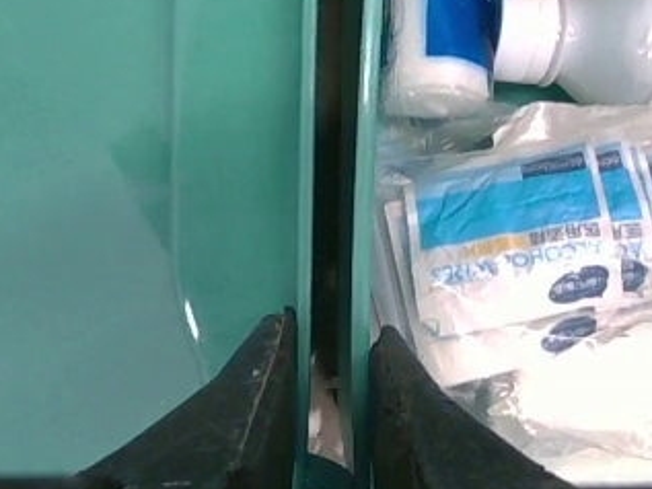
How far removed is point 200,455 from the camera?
0.085 metres

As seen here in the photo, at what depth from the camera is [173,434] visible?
0.092 metres

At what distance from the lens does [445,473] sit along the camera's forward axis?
0.080m

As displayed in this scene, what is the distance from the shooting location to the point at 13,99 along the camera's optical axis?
0.536 ft

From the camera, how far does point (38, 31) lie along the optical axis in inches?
6.39

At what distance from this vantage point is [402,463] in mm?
83

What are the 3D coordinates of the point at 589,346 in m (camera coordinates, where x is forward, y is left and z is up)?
(0.165, -0.054, -0.021)

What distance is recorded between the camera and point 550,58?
207 millimetres

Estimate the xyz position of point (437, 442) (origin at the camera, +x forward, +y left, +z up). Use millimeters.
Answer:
(89, -12, -22)

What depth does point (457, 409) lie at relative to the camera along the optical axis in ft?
0.328

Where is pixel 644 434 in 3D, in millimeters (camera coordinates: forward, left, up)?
(166, -66, -40)

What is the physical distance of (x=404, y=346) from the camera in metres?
0.127
